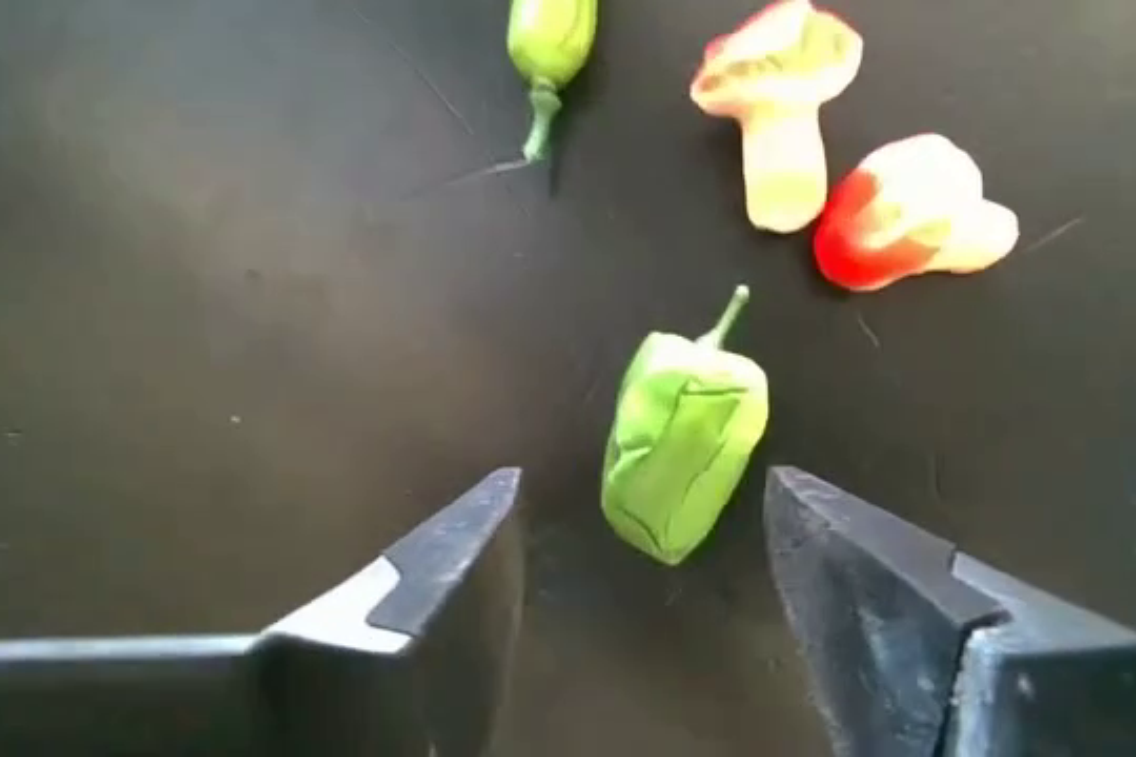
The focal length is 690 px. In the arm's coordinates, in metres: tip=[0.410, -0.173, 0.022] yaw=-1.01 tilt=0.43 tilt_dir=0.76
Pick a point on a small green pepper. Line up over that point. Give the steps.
Small green pepper: at (684, 440)
Spot straight below the gripper: (660, 491)
Offset right in the picture ≈ 0.004 m
Offset up in the picture ≈ 0.010 m
Picture right, in the arm's axes = (cos(yaw), sin(yaw)) = (cos(-1.01), sin(-1.01)) = (0.532, -0.847)
Picture up, in the arm's axes = (-sin(yaw), cos(yaw)) = (0.847, 0.532)
Move = offset right × picture right + offset up × picture up = 0.004 × (0.532, -0.847) + 0.010 × (0.847, 0.532) = (0.011, 0.002) m
Target = tip + move = (0.410, -0.173) + (0.011, 0.002) = (0.421, -0.171) m
Length of the move = √(0.011² + 0.002²) = 0.011 m
Lined up before moving (within 0.02 m)? 0.011 < 0.02, so yes
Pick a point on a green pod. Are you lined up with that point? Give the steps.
Green pod: at (548, 43)
Spot straight below the gripper: (660, 491)
Offset right in the picture ≈ -0.021 m
Offset up in the picture ≈ 0.082 m
Picture right, in the arm's axes = (cos(yaw), sin(yaw)) = (cos(-1.01), sin(-1.01)) = (0.532, -0.847)
Picture up, in the arm's axes = (-sin(yaw), cos(yaw)) = (0.847, 0.532)
Move = offset right × picture right + offset up × picture up = -0.021 × (0.532, -0.847) + 0.082 × (0.847, 0.532) = (0.058, 0.061) m
Target = tip + move = (0.410, -0.173) + (0.058, 0.061) = (0.468, -0.112) m
Length of the move = √(0.058² + 0.061²) = 0.084 m
Lined up (within 0.02 m)? 0.084 ≥ 0.02, so no
